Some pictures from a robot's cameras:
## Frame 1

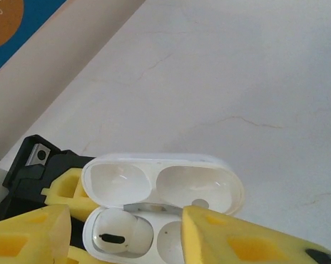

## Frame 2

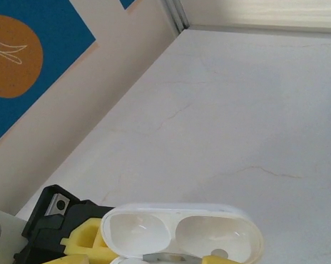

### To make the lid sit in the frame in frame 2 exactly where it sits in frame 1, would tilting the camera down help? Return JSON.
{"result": "yes"}

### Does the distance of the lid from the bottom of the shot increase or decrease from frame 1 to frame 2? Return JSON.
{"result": "decrease"}

